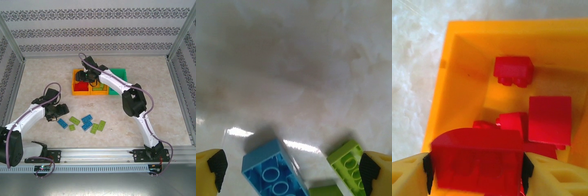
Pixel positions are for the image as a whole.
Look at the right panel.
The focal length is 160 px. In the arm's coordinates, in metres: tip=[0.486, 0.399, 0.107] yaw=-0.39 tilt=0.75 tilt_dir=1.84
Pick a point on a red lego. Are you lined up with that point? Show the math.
Red lego: pixel (476, 147)
Going straight down, the gripper lands at: (476, 160)
Gap right in the picture ≈ 0.006 m
Gap up in the picture ≈ 0.010 m
Picture right, in the arm's axes = (cos(yaw), sin(yaw)) = (cos(-0.39), sin(-0.39)) = (0.925, -0.380)
Picture up, in the arm's axes = (-sin(yaw), cos(yaw)) = (0.380, 0.925)
Move = gap right · picture right + gap up · picture up = 0.006 · (0.925, -0.380) + 0.010 · (0.380, 0.925) = (0.009, 0.007) m
New position = tip + move = (0.486, 0.399) + (0.009, 0.007) = (0.495, 0.406) m
Distance to move = √(0.009² + 0.007²) = 0.011 m
Lined up (within 0.02 m)? 0.011 < 0.02, so yes
